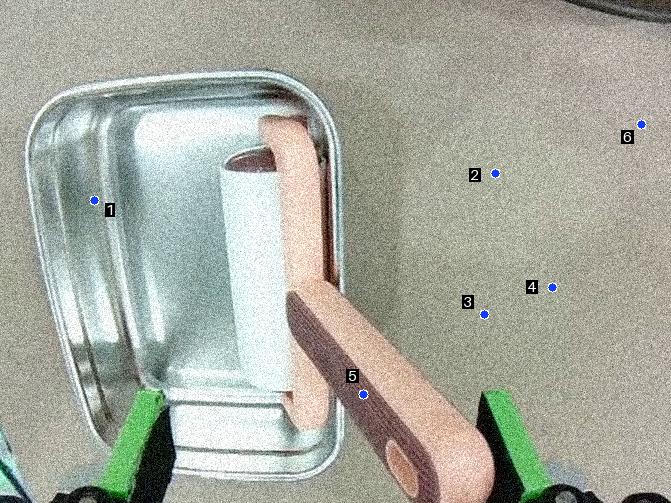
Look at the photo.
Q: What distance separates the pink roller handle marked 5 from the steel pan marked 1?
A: Somewhere around 17.4 cm.
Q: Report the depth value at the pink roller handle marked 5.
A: I'd say 14.6 cm.
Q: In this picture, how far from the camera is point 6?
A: About 23.2 cm from the camera.
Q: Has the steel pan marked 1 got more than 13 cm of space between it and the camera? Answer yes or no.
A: Yes
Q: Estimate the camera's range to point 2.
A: Maybe 24.6 cm.
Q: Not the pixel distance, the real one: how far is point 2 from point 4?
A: They're about 6.8 cm apart.
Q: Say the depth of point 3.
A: That's 27.1 cm.
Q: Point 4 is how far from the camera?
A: 26.4 cm from the camera.
